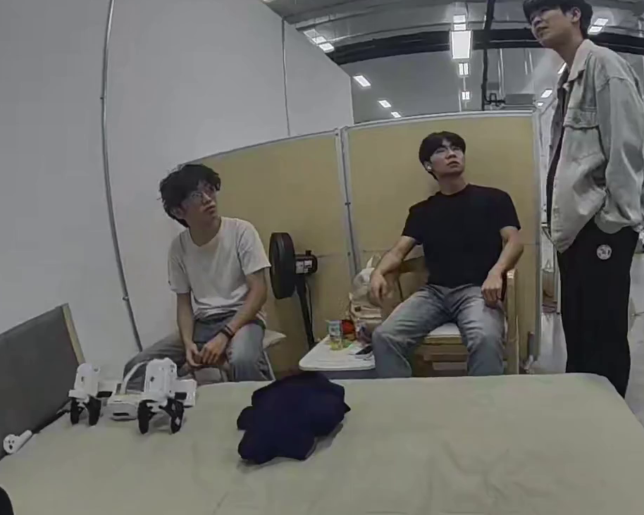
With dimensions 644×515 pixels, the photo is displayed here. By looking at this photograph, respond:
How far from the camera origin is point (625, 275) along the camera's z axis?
1005mm

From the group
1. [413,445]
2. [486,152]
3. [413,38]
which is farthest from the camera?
[413,38]

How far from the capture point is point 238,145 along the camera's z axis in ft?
10.313

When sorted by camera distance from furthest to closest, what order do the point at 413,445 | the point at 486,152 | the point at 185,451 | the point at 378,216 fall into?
the point at 378,216, the point at 486,152, the point at 185,451, the point at 413,445

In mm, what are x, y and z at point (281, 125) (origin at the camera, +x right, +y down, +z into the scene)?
(-441, -1284, 3886)

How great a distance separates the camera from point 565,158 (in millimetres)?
1061

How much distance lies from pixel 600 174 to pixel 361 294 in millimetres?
1282

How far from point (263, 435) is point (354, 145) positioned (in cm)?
164.8

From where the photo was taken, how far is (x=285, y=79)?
401.7 cm

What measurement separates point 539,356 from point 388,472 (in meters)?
1.885

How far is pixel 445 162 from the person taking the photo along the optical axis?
166.2 cm

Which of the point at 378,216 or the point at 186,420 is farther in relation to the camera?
the point at 378,216

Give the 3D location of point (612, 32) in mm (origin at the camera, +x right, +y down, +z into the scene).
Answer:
(4186, -4126, 4885)

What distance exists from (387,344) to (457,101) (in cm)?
624.0

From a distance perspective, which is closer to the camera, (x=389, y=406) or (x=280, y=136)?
(x=389, y=406)

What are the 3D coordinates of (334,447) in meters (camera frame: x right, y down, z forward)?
(0.012, 0.408, 0.816)

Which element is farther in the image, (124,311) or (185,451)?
(124,311)

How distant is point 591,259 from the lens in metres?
1.042

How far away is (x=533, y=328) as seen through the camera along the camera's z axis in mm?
1881

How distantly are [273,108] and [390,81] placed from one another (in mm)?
3746

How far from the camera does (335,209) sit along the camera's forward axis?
2196 millimetres

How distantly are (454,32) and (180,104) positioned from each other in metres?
4.505

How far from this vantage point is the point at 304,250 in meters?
2.249
